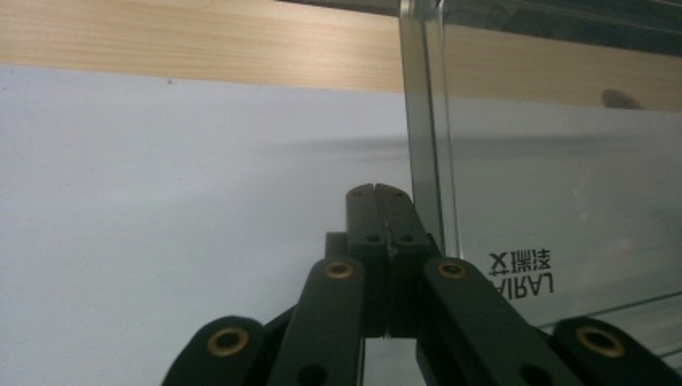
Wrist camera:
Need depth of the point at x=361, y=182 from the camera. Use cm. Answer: ~16 centimetres
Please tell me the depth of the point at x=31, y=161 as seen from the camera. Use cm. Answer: ~12 centimetres
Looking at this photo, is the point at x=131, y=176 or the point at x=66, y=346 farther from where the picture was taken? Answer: the point at x=131, y=176
